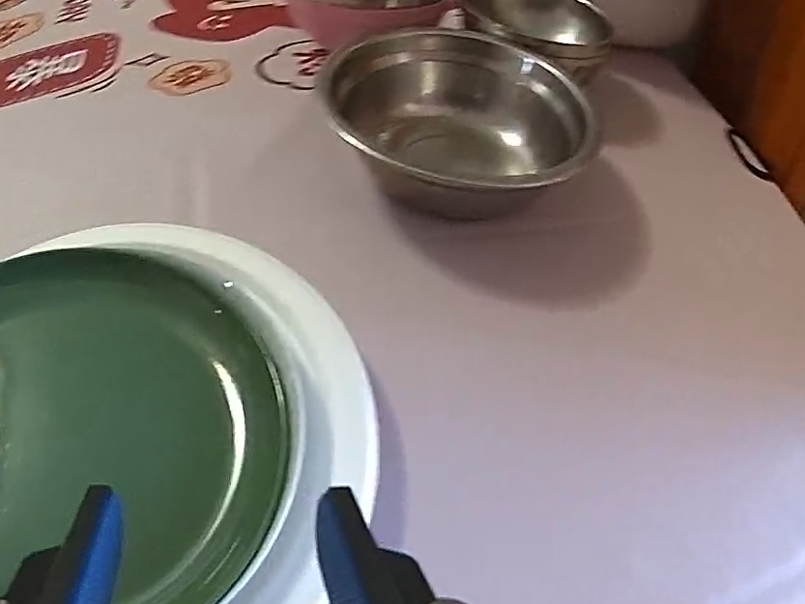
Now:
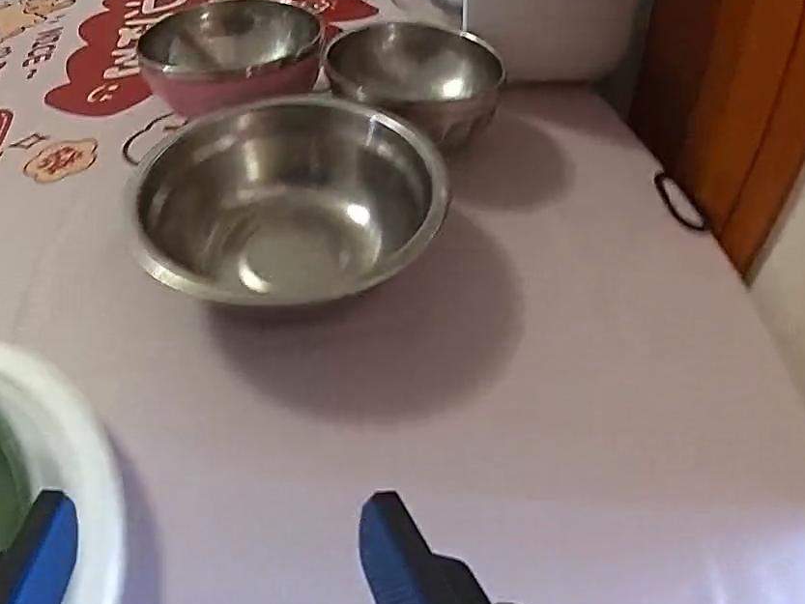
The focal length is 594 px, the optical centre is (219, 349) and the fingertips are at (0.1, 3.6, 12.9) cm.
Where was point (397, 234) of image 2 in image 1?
[553, 152]
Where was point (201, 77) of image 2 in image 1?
[350, 3]
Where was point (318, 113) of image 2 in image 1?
[475, 44]
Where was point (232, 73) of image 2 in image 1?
[376, 3]
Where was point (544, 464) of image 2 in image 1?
[685, 345]
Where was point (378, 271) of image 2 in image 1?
[549, 176]
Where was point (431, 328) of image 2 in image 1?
[582, 232]
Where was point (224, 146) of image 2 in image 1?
[399, 60]
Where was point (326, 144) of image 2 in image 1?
[484, 72]
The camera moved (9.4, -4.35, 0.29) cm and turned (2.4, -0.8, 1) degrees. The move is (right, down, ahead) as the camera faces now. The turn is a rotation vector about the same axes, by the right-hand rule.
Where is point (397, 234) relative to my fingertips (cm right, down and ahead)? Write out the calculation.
Match in image 1: (553, 152)
Lens distortion: too large to triangulate
Estimated depth ≈ 27.2 cm
Right of the camera ≈ 8.6 cm
Down from the camera ≈ -5.5 cm
From the fingertips = (right, down, depth) − fingertips = (8.6, -5.5, 27.2) − (0.1, 3.6, 12.9) = (8.5, -9.1, 14.3) cm
Is that point where the fingertips would close? no
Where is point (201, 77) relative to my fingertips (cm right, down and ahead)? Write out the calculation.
Match in image 1: (350, 3)
Lens distortion: too large to triangulate
Estimated depth ≈ 31.2 cm
Right of the camera ≈ -1.0 cm
Down from the camera ≈ -15.4 cm
From the fingertips = (right, down, depth) − fingertips = (-1.0, -15.4, 31.2) − (0.1, 3.6, 12.9) = (-1.1, -19.0, 18.3) cm
Is that point where the fingertips would close? no
